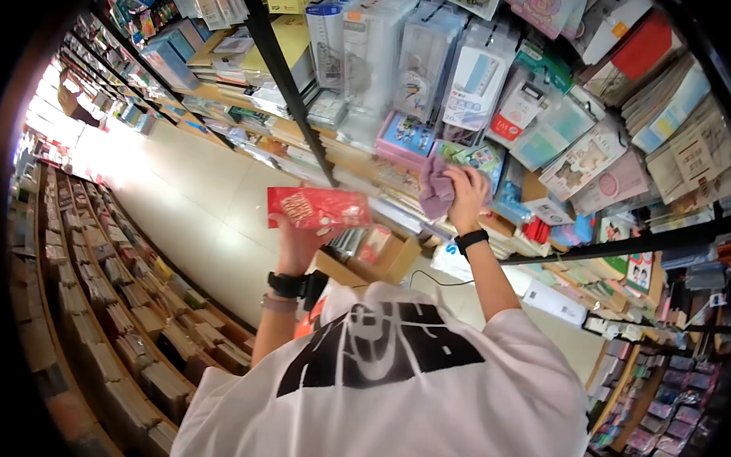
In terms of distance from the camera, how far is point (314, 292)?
1.328 ft

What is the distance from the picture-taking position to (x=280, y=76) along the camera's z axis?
458mm

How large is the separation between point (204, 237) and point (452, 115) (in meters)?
1.706

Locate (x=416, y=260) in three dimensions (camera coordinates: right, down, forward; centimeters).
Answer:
(27.5, 17.1, 132.7)

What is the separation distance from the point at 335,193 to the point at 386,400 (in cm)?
36.1

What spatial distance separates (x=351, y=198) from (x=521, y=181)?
44.9 cm

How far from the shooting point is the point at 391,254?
1268 millimetres

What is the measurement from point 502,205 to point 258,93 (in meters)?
0.768

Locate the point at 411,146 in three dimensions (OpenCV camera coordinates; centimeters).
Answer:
(10.7, -19.5, 56.4)

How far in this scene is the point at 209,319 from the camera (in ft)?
3.748

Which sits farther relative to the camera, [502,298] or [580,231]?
[580,231]

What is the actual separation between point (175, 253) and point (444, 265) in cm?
193.0

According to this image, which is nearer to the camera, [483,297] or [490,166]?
[483,297]

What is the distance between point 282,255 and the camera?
38.1cm

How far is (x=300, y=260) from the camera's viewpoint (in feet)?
1.314

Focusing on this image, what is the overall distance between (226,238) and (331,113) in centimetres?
124.4

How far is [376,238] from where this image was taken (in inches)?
49.76

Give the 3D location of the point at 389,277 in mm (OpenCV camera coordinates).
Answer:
(113, 233, 1178)

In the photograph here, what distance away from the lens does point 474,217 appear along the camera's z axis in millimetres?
458

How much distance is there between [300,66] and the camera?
0.532m
